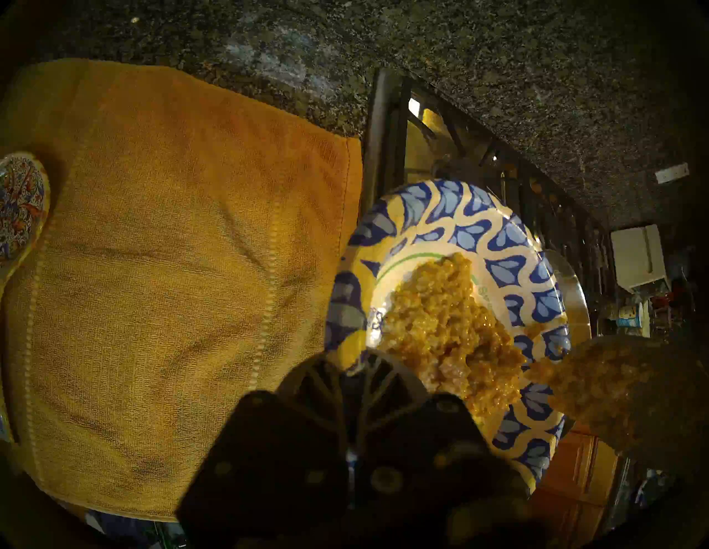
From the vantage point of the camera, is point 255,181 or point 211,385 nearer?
point 211,385

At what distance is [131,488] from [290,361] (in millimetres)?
178

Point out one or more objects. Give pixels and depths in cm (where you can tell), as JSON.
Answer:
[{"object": "bowl", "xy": [453, 214]}, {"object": "yellow towel", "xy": [173, 269], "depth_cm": 21.4}, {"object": "stove grate", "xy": [387, 126], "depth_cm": 35.6}]

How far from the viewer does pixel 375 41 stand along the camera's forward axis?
1.206 feet

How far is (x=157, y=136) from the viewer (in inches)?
8.62

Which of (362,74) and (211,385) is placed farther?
(362,74)

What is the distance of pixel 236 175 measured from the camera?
25.1 centimetres

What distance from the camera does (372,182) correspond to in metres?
0.329

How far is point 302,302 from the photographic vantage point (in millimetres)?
264

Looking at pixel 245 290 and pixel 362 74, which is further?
pixel 362 74

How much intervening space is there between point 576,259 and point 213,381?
2.442 ft

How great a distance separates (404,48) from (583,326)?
1.550 ft

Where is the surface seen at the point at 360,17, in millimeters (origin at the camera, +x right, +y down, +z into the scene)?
(11, -372, 330)

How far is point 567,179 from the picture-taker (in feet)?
2.083

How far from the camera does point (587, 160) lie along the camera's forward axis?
547mm

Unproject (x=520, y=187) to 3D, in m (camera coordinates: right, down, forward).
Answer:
(0.316, -0.166, 0.477)

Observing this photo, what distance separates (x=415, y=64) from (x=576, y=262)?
55.2cm

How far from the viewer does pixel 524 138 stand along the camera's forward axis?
52.9 cm
